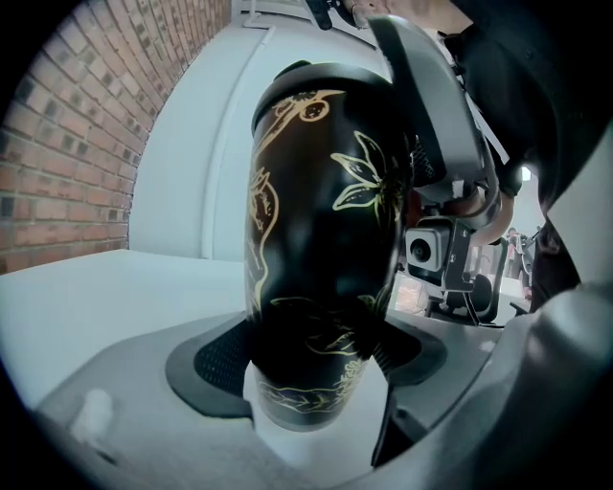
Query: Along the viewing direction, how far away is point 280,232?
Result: 2.4 inches.
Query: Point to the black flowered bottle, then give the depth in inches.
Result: 321,220, 2.2 inches
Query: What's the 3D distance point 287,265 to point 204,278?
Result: 15.9 inches.
